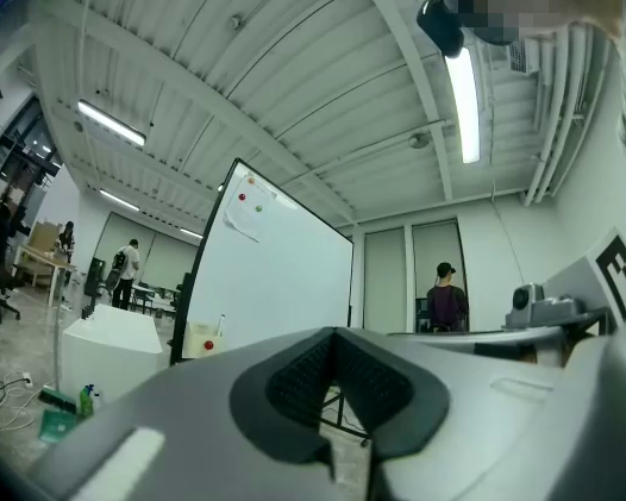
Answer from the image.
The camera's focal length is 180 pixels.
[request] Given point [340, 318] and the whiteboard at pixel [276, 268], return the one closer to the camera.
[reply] The whiteboard at pixel [276, 268].
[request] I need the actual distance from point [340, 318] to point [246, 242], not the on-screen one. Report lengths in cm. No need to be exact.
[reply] 90 cm.
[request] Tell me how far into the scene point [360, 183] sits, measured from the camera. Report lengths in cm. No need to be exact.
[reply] 241 cm.
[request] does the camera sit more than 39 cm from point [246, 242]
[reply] Yes.
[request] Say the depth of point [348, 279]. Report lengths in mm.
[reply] 1435 mm.
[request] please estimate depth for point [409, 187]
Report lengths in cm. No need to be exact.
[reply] 226 cm.
